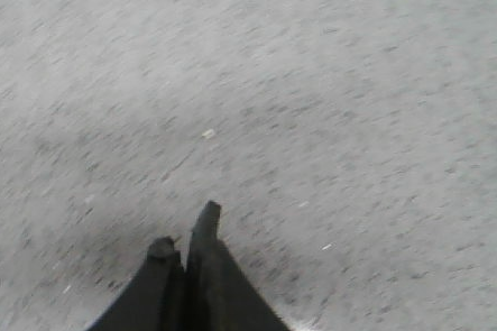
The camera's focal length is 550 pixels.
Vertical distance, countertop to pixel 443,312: 0 mm
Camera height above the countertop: 287 mm
